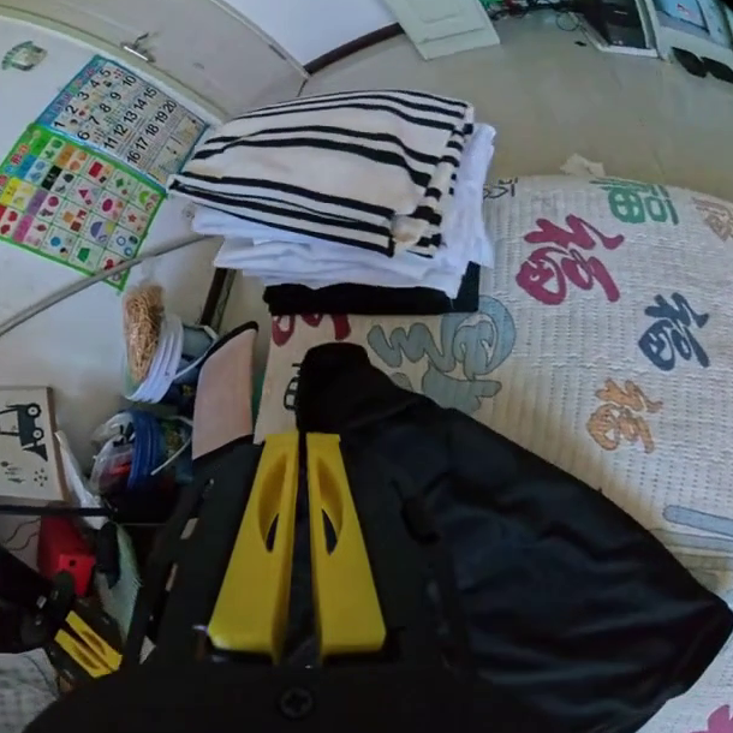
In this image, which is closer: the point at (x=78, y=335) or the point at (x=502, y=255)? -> the point at (x=502, y=255)
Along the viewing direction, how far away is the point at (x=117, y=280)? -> roughly 0.987 metres
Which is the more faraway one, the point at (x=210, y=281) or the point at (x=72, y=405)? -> the point at (x=210, y=281)
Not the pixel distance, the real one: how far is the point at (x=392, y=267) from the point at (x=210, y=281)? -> roughly 1.240 metres
